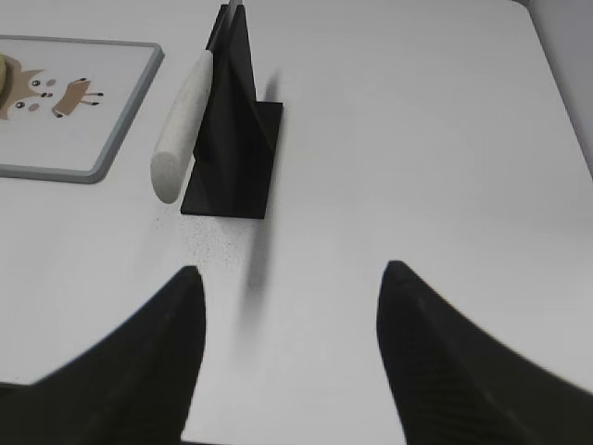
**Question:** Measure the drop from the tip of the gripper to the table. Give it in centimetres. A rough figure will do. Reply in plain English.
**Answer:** I'd estimate 23 centimeters.

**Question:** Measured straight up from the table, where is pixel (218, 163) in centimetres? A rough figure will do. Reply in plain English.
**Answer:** Its height is 7 centimeters.

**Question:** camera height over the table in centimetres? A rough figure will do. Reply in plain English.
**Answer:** The camera is at 34 centimeters.

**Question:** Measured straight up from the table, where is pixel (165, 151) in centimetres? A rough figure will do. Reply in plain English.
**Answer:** Its height is 15 centimeters.

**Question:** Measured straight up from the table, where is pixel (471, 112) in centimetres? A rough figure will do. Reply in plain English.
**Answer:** Its height is 0 centimeters.

